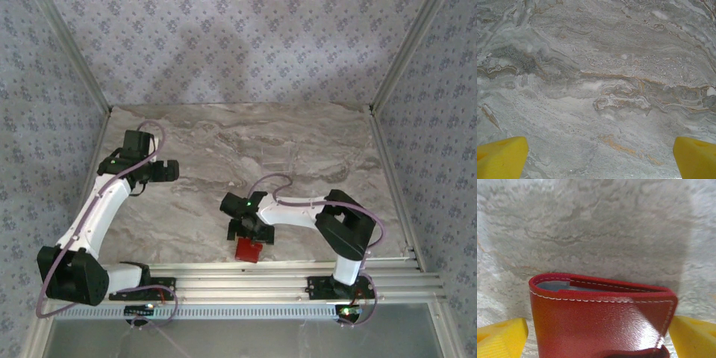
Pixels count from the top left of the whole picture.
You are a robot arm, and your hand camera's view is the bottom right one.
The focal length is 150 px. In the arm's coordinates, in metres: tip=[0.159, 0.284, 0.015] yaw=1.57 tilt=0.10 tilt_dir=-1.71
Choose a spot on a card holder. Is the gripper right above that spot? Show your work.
Card holder: pixel (600, 324)
Spot straight below the gripper: (598, 323)
Offset right in the picture ≈ 0.002 m
Offset up in the picture ≈ 0.013 m
Picture right, in the arm's axes = (cos(yaw), sin(yaw)) = (cos(1.57), sin(1.57)) = (0.001, 1.000)
Picture up, in the arm's axes = (-sin(yaw), cos(yaw)) = (-1.000, 0.001)
Move = offset right * picture right + offset up * picture up = 0.002 * (0.001, 1.000) + 0.013 * (-1.000, 0.001) = (-0.013, 0.002) m
Goal = tip + move = (0.159, 0.284) + (-0.013, 0.002) = (0.146, 0.286) m
Distance to move = sqrt((-0.013)^2 + 0.002^2) = 0.013 m
Lined up (within 0.02 m)? 0.013 < 0.02, so yes
